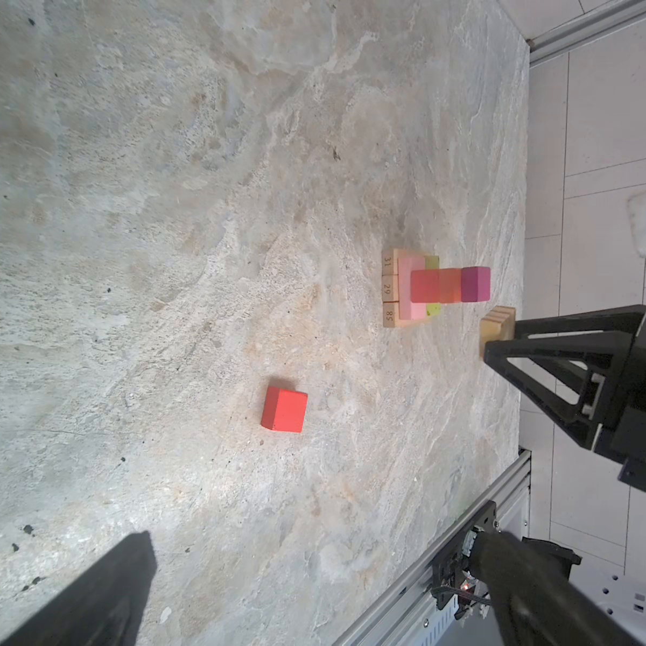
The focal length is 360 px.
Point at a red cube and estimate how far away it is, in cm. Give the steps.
Position in the image: (285, 402)
Endpoints: (264, 406), (304, 414)
Size in the image = sqrt((304 - 264)^2 + (414 - 406)^2) = 41 px
Real size ≈ 3.2 cm
Depth = focal length * real size / size in the image = 360 * 3.2 / 41 = 28.1 cm
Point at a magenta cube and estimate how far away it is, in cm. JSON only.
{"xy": [475, 276], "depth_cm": 35.5}
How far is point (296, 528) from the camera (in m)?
0.311
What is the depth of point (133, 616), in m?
0.081
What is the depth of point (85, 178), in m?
0.189
